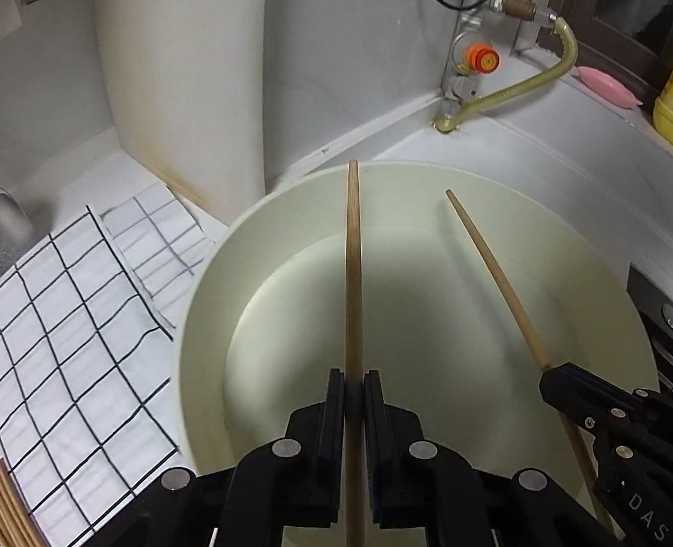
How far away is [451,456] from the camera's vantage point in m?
0.070

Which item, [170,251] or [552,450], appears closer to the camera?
[552,450]

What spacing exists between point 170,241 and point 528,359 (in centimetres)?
30.4

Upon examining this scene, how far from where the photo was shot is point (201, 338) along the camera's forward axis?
17.4 centimetres

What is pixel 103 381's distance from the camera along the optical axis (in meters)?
0.208

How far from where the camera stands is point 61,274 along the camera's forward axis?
24.9 centimetres

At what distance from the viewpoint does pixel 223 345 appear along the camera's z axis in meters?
0.202

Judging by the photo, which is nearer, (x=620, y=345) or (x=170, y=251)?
(x=620, y=345)

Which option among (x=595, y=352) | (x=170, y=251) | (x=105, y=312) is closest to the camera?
(x=595, y=352)

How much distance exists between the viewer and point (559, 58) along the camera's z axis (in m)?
0.379

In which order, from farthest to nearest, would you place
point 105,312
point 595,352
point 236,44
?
point 105,312, point 595,352, point 236,44

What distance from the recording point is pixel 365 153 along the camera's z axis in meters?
0.364

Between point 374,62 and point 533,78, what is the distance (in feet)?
0.601

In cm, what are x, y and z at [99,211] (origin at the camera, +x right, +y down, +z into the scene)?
(-25.5, -6.9, 31.6)

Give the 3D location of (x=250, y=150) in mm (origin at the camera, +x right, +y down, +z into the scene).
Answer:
(-59, -84, 227)

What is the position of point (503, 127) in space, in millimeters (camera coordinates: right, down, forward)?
(218, -197, 407)

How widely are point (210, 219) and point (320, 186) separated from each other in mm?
129

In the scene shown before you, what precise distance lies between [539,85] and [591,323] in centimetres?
26.8

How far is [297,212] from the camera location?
234mm

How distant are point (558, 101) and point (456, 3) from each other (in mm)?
170

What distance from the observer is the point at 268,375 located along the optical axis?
20.3cm

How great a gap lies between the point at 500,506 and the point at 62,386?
0.286 meters

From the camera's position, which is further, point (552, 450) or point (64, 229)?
point (64, 229)
